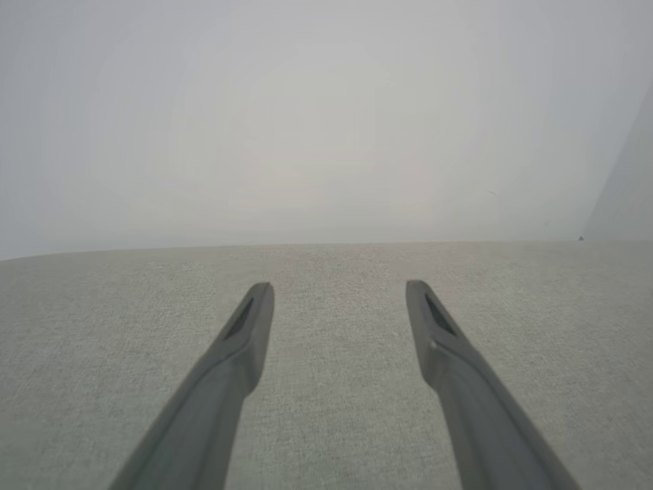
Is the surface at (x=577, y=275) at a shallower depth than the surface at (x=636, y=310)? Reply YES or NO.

NO

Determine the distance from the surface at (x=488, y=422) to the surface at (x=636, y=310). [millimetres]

About 353 mm.

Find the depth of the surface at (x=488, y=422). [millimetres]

It's 60 mm away.

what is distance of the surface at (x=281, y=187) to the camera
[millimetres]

Close to 519 mm.

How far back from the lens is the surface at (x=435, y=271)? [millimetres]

I'd estimate 344 mm.

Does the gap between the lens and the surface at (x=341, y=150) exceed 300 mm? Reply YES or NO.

YES

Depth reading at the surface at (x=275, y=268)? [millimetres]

Roughly 342 mm from the viewpoint.

